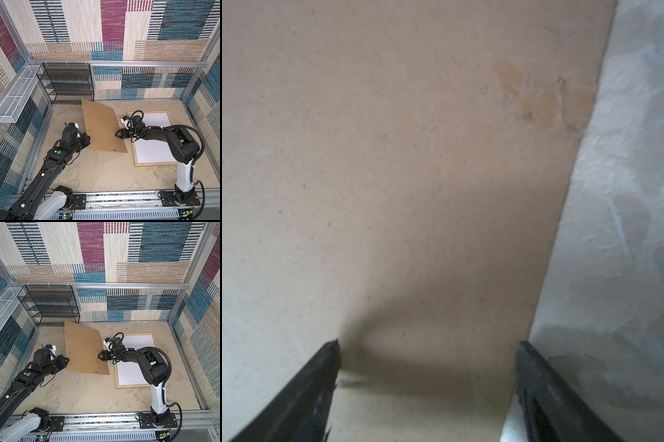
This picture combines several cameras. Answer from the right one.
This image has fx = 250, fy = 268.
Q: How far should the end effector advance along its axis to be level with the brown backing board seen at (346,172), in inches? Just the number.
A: 1.5
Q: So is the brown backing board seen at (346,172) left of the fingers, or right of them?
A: left
